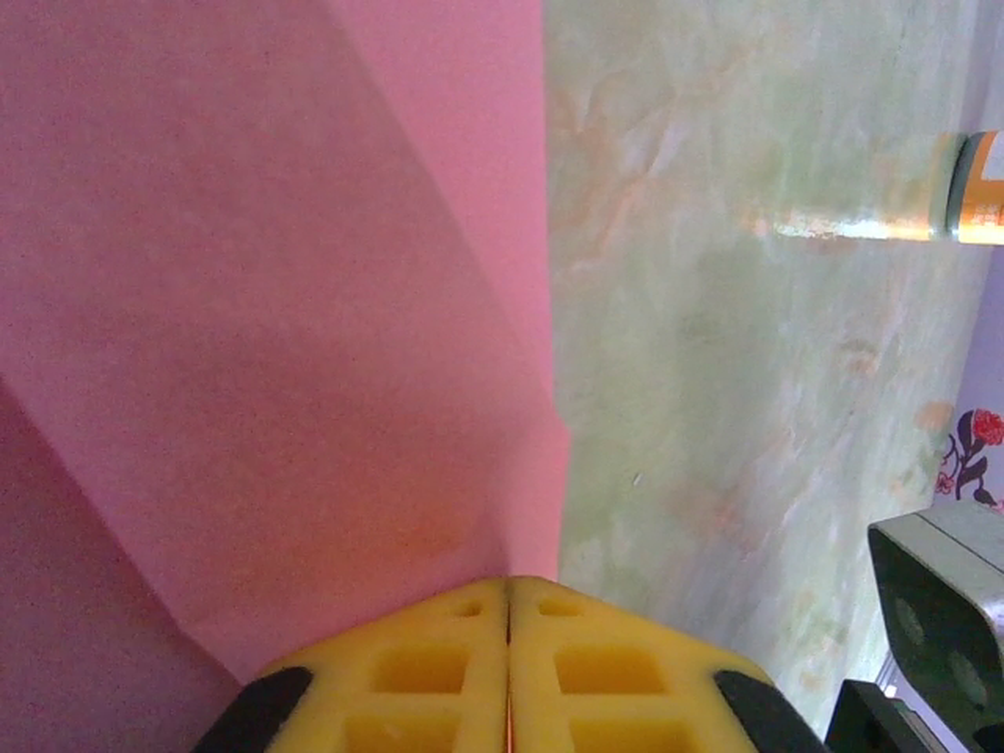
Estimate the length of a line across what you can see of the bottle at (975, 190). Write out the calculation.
Actual size: about 5.1 cm
Edges: (975, 134), (975, 243)
Apparent size = 243 - 134 = 109 px
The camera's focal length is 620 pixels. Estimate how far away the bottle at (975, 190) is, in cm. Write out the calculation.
Distance from the camera = focal length * actual size / apparent size = 620 * 5.1 / 109 = 29.0 cm
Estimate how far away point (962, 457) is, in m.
0.537
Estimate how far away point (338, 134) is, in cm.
6.1
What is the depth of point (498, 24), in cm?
7.3
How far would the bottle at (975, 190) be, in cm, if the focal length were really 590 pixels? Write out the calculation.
Distance from the camera = focal length * actual size / apparent size = 590 * 5.1 / 109 = 27.6 cm
